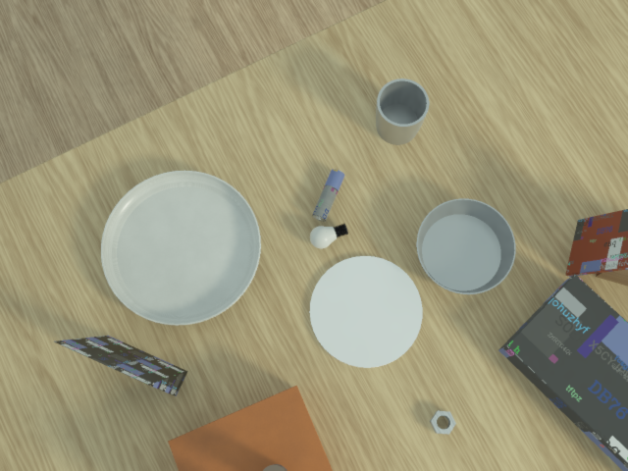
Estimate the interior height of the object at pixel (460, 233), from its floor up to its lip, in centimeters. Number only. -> 2.4
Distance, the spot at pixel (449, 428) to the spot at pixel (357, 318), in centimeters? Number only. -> 12.7
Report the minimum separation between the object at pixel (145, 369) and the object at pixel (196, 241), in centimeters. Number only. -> 2.9
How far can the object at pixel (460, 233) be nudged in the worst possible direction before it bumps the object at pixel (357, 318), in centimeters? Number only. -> 1.5
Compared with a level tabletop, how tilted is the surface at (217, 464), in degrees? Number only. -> 0
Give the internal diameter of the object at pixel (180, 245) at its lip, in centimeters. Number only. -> 14.5
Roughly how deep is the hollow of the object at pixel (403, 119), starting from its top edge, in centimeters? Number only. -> 4.5
